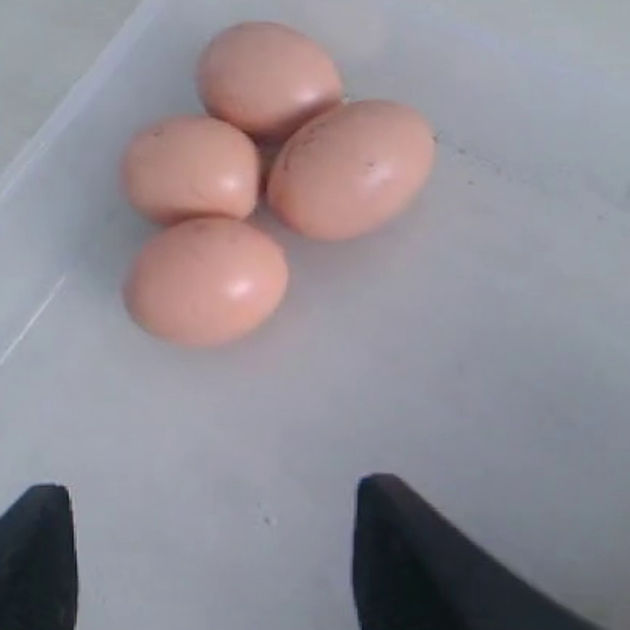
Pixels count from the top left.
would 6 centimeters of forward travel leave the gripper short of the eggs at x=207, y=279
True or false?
True.

